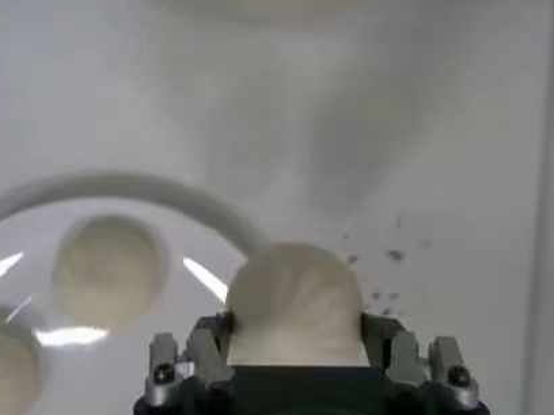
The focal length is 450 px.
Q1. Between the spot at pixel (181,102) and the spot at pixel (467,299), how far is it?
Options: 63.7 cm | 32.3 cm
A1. 32.3 cm

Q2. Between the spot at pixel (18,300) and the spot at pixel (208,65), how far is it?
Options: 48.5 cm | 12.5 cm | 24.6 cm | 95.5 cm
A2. 24.6 cm

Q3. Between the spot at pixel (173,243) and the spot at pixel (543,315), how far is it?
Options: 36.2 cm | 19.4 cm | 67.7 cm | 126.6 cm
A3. 36.2 cm

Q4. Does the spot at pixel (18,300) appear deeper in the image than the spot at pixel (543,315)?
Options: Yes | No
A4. No

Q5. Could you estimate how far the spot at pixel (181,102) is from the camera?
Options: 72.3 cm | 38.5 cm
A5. 38.5 cm

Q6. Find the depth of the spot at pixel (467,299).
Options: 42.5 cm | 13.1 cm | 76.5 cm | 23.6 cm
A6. 42.5 cm

